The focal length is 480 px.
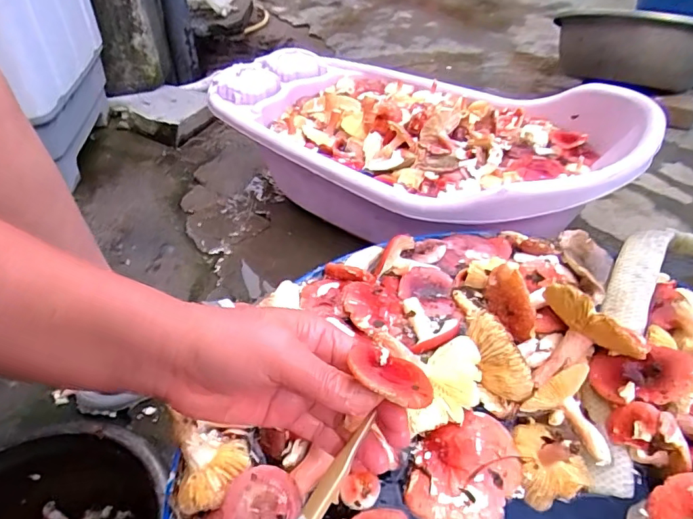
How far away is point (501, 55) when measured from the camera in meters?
1.72

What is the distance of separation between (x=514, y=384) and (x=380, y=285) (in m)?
0.18

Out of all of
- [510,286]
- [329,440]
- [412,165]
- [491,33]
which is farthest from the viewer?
[491,33]

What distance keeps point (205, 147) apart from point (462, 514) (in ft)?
3.67

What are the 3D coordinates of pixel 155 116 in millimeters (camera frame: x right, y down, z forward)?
(-481, -359, 1209)

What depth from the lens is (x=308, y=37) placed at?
203.8 centimetres

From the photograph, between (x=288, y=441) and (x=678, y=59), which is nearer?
(x=288, y=441)

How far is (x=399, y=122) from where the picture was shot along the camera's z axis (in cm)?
86.4

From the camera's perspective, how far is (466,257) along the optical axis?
0.57 metres

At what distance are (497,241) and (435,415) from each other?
27.5 cm

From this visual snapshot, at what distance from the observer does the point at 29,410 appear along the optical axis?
0.66 metres

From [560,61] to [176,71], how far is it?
3.868ft

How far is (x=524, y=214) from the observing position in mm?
625

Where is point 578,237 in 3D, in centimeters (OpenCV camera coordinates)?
(27.5, -2.6, 57.1)

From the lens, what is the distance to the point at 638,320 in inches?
18.71

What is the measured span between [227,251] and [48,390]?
14.51 inches

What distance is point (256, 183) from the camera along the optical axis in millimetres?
1069

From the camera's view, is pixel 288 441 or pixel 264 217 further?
pixel 264 217

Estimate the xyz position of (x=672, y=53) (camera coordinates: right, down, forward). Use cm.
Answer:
(78.9, -49.9, 116.3)

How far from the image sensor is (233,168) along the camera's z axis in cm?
114.9

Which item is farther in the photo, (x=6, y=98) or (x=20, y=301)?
(x=6, y=98)

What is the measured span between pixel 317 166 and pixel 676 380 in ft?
1.85

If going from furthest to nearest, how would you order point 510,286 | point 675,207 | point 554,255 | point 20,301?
point 675,207, point 554,255, point 510,286, point 20,301
